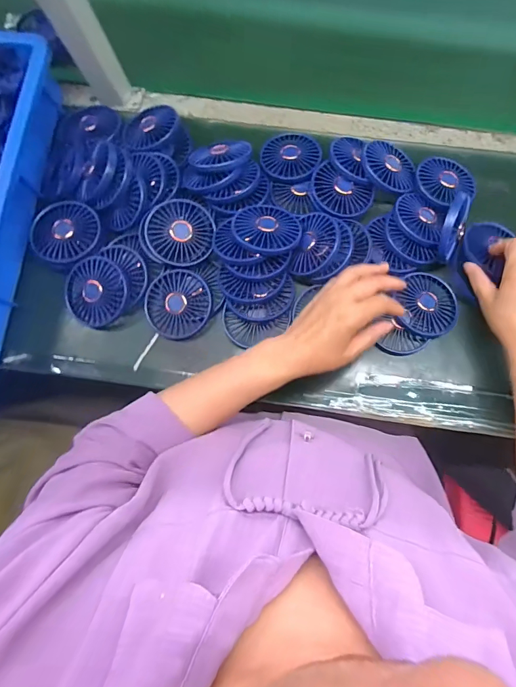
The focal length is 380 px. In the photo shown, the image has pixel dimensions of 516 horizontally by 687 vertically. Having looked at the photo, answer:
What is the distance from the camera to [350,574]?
8.18 inches

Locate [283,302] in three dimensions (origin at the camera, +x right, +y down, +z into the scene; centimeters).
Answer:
(3.6, -5.3, 48.8)

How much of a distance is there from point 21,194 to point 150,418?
1.152 feet

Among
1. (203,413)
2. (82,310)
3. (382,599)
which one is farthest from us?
(82,310)

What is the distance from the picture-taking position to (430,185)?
48.4 cm

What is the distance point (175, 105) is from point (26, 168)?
0.740ft

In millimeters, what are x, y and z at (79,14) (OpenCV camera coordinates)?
(-213, -401, 471)

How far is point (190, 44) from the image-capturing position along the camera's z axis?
33.85 inches

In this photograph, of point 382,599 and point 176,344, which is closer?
point 382,599

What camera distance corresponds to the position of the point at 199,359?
51.0cm

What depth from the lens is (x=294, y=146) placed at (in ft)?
1.727

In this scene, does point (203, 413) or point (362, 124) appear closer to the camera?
point (203, 413)

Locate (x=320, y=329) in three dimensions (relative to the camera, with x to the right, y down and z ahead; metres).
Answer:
(0.066, -0.016, 0.384)

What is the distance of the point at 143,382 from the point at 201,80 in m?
0.809

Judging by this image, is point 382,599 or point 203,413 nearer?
point 382,599

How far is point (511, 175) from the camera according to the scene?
50.2 centimetres

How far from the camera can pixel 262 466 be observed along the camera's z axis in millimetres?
313

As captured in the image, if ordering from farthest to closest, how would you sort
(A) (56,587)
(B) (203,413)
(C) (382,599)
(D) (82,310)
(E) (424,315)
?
(D) (82,310) > (E) (424,315) > (B) (203,413) > (A) (56,587) > (C) (382,599)

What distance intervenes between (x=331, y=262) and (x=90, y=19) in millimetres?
432

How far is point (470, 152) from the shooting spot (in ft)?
1.651

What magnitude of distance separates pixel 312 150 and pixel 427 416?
392 mm

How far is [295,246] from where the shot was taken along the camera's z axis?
467 mm

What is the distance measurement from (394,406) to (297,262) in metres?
0.219
